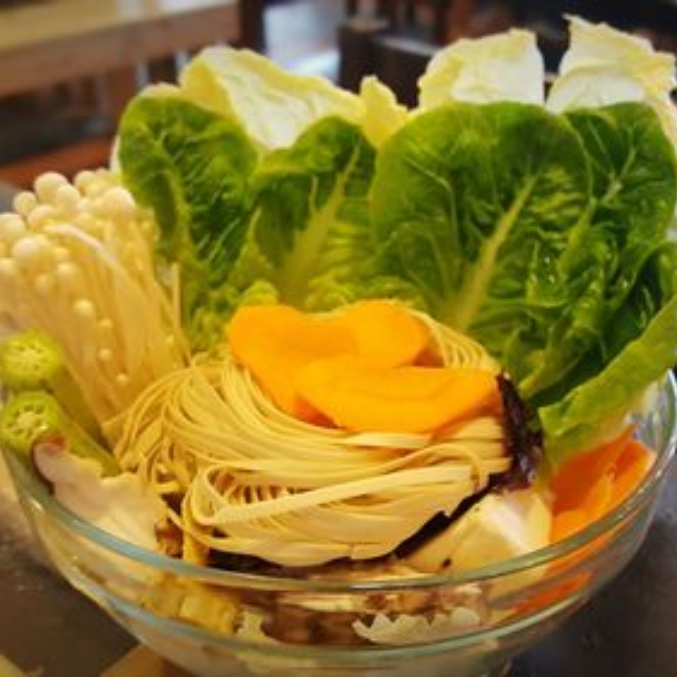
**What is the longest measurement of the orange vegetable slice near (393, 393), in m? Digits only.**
0.056

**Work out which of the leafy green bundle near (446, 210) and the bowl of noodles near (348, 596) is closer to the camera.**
bowl of noodles

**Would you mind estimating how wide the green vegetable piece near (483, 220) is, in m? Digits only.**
0.069

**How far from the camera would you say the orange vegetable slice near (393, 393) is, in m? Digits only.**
0.429

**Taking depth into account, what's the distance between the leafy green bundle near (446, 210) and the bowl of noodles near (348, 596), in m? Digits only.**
0.146

